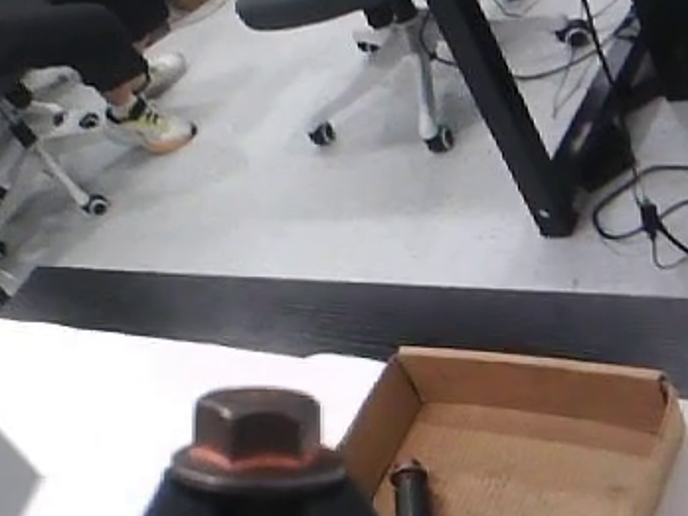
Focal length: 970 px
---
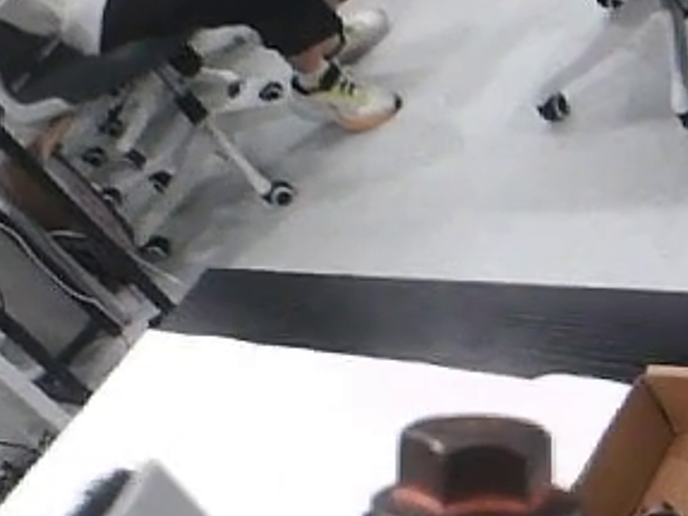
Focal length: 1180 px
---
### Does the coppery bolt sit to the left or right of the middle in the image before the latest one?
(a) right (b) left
(b)

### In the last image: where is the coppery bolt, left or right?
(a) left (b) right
(b)

